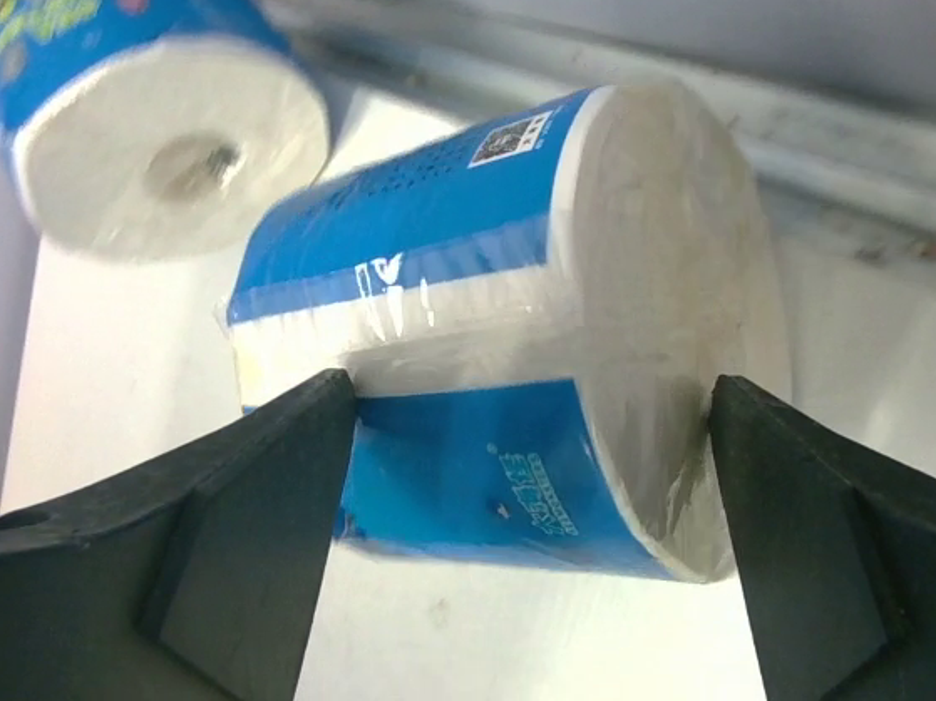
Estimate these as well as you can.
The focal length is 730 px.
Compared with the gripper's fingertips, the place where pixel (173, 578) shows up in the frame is lower.
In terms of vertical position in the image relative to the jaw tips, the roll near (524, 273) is further up.
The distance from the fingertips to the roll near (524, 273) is 0.037 meters.
